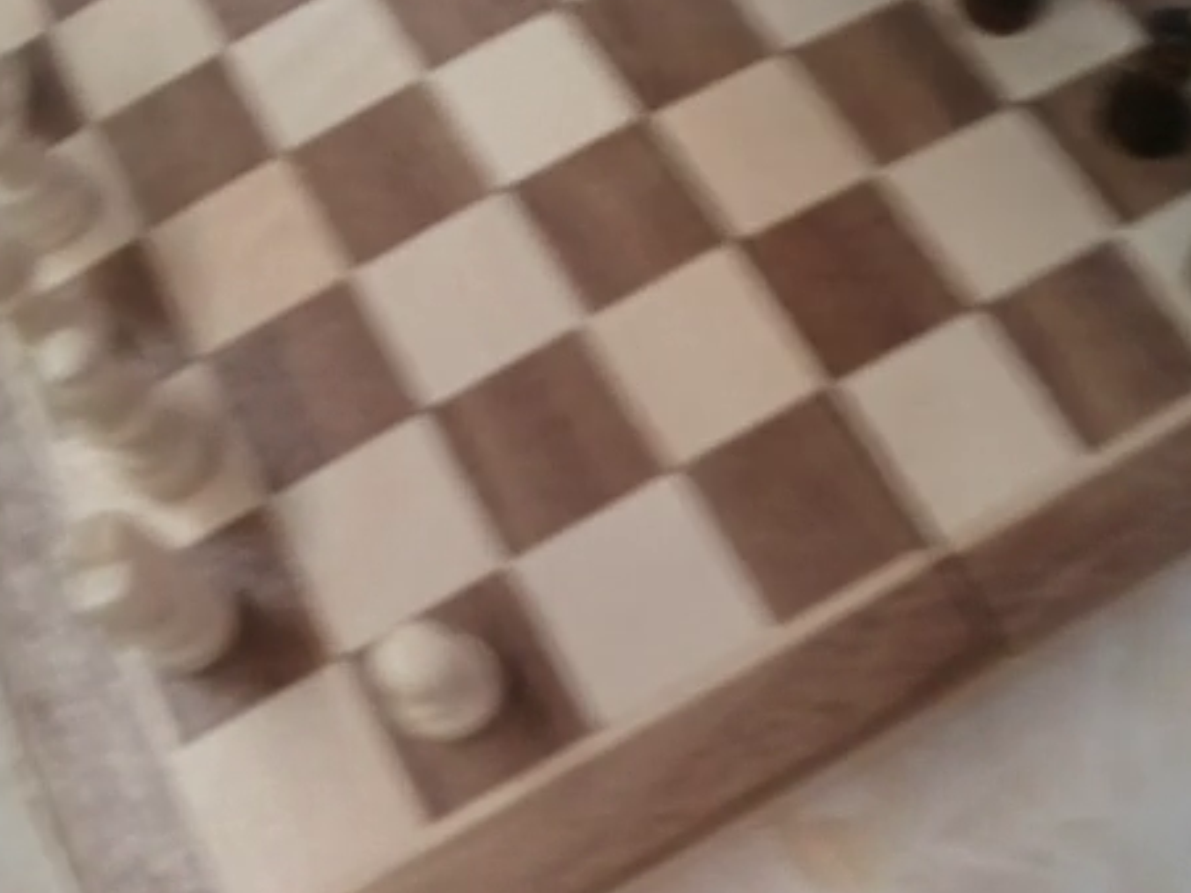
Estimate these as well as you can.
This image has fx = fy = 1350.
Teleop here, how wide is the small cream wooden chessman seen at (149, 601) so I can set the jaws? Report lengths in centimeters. Roughly 1.5 cm.
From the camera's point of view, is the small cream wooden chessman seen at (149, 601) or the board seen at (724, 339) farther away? The board.
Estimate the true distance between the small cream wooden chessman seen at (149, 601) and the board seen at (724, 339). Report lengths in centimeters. Roughly 10.0 cm.
